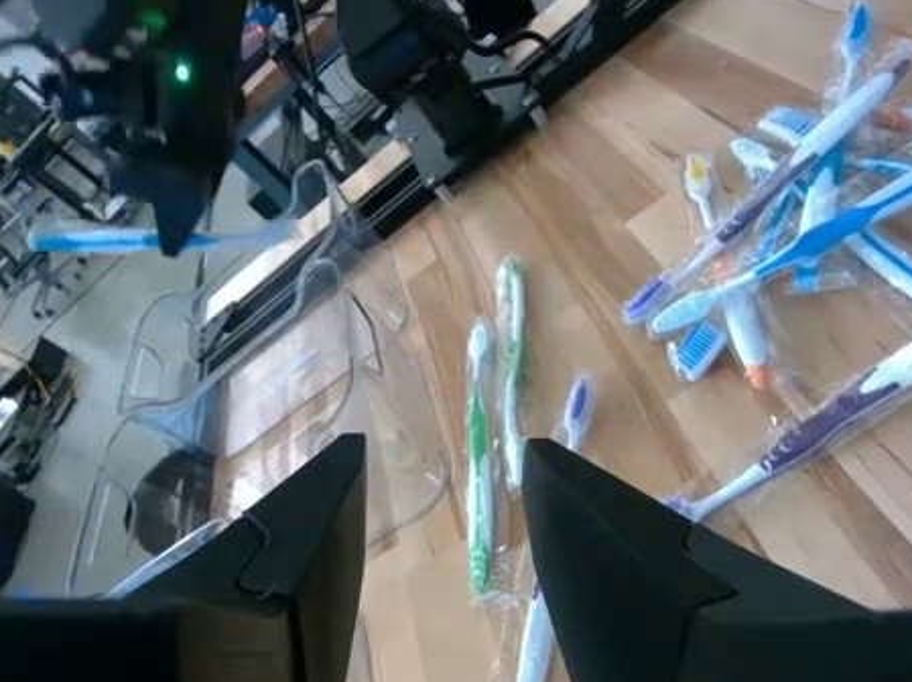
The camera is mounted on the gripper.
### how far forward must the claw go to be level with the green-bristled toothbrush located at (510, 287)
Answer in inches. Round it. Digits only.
14

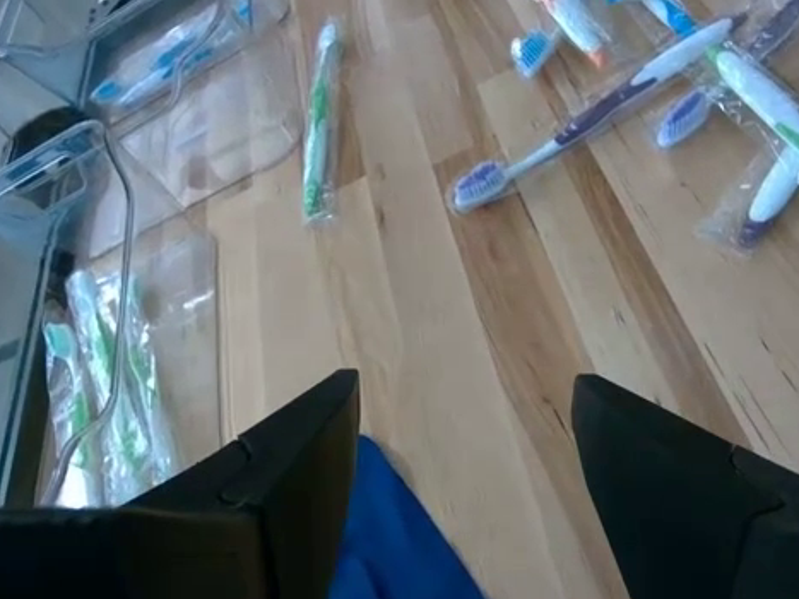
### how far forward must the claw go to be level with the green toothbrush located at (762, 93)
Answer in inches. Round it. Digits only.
7

